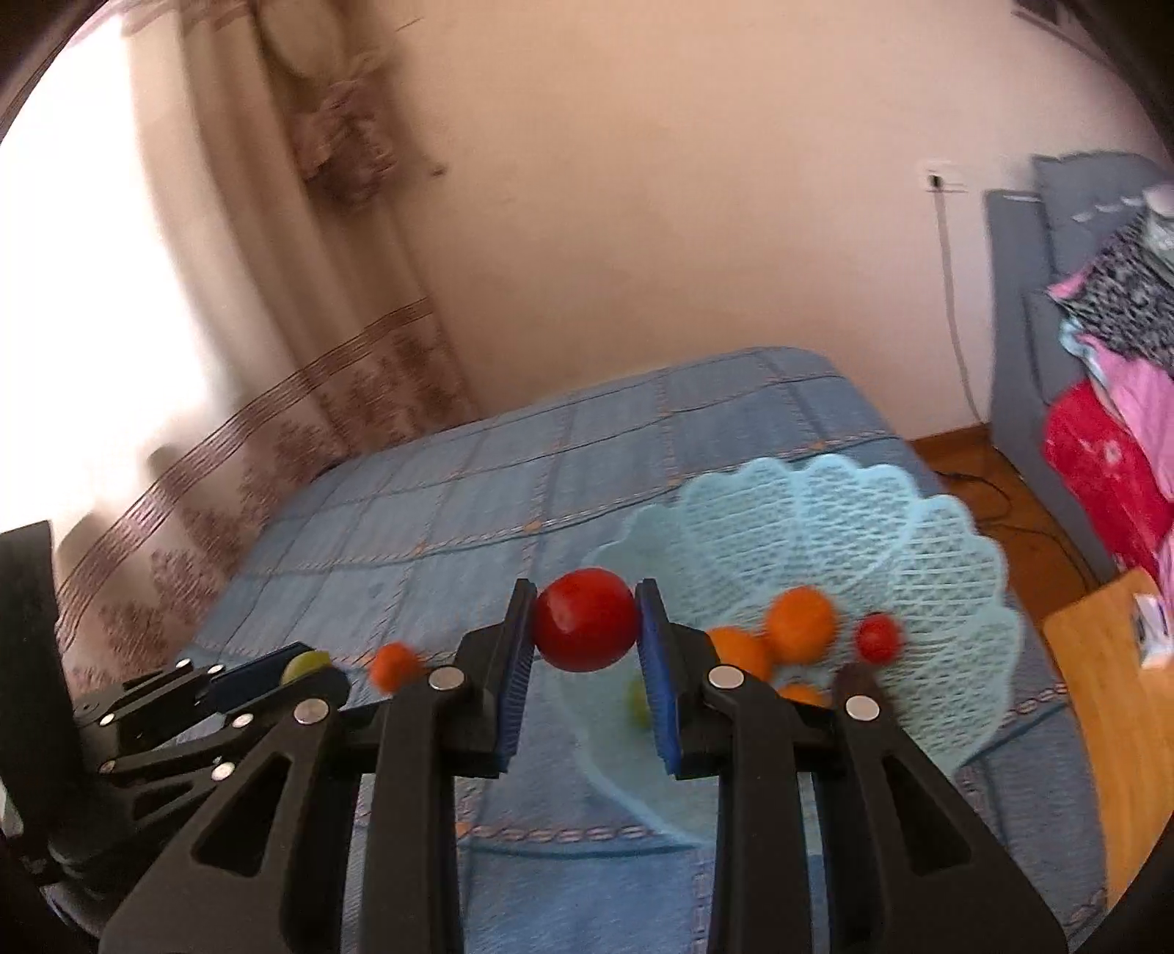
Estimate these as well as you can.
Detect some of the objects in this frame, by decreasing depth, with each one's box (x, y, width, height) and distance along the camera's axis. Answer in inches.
1. orange fruit: [368, 642, 57, 51], 10.5 in
2. light blue plastic basket: [555, 455, 468, 384], 10.3 in
3. orange fruit: [708, 626, 65, 55], 7.5 in
4. orange fruit: [765, 586, 71, 79], 7.3 in
5. green fruit: [627, 676, 25, 54], 7.3 in
6. small red tomato: [855, 613, 48, 52], 6.7 in
7. green fruit: [280, 649, 52, 36], 6.1 in

